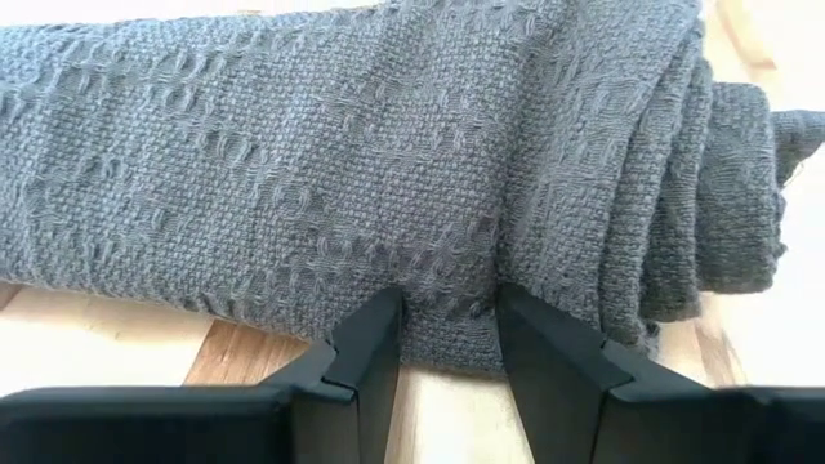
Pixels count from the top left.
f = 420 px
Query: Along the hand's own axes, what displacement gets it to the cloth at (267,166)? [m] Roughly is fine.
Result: Shift 0.05 m to the left, 0.04 m up and 0.01 m forward.
